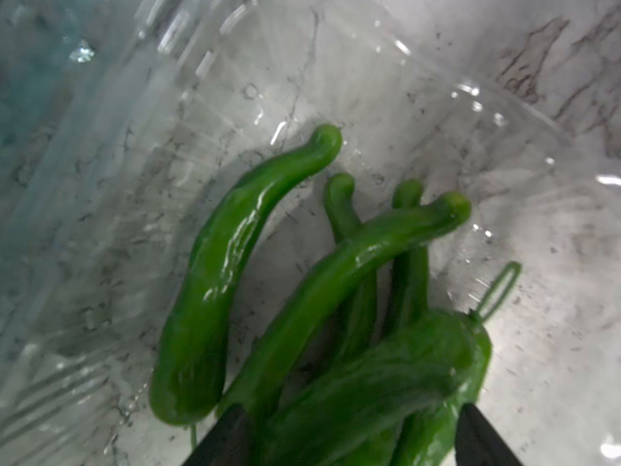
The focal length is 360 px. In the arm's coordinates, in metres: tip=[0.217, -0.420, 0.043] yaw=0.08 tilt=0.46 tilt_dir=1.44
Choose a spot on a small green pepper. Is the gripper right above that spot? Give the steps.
Small green pepper: at (410, 371)
Going straight down, the gripper lands at: (343, 419)
Error right in the image ≈ 0.017 m
Error up in the image ≈ 0.013 m
Image right, in the arm's axes = (cos(yaw), sin(yaw)) = (cos(0.08), sin(0.08)) = (0.997, 0.080)
Image up, in the arm's axes = (-sin(yaw), cos(yaw)) = (-0.080, 0.997)
Move = error right × image right + error up × image up = 0.017 × (0.997, 0.080) + 0.013 × (-0.080, 0.997) = (0.016, 0.014) m
Goal = tip + move = (0.217, -0.420) + (0.016, 0.014) = (0.233, -0.406) m
Length of the move = √(0.016² + 0.014²) = 0.021 m
Lined up (within 0.02 m)? 0.021 ≥ 0.02, so no
